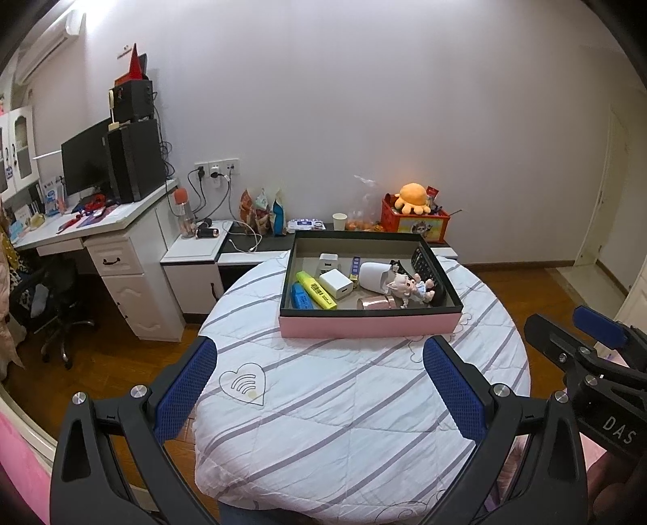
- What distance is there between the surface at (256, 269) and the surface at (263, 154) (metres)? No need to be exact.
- Roughly 0.88 metres in a straight line.
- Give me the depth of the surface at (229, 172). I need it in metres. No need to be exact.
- About 1.20 metres from the camera.
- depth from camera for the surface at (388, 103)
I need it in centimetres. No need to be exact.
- It's roughly 103 centimetres from the lens.
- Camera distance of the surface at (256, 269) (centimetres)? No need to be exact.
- It's 52 centimetres away.
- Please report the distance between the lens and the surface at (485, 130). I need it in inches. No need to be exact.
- 42 inches.
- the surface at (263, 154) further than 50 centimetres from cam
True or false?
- True
